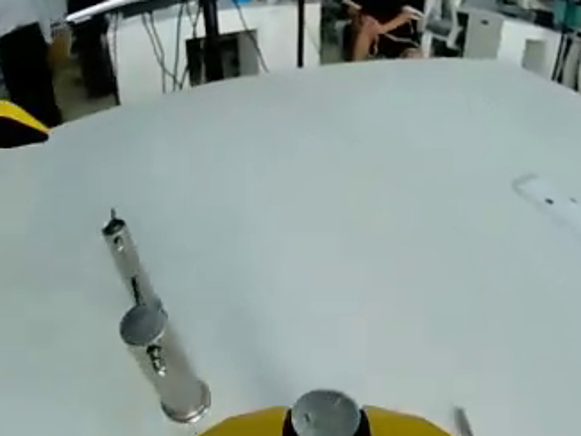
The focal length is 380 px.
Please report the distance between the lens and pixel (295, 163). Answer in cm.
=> The camera is 34.9 centimeters from pixel (295, 163).
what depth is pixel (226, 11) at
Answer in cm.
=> I'd say 177.2 centimeters.
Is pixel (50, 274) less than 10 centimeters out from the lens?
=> no
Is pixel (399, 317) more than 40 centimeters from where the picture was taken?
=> no
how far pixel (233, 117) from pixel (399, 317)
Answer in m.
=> That's roughly 0.332 meters.
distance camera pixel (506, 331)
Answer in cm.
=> About 18.9 centimeters from the camera.
